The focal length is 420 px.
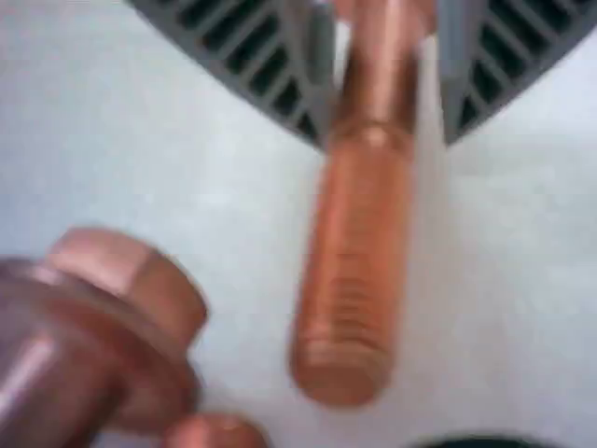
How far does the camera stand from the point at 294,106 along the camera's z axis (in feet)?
0.275

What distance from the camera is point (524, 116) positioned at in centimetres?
10.2

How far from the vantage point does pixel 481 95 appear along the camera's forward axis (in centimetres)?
7.7

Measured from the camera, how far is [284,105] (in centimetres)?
8.4

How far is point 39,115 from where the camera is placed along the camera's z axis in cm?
12.0
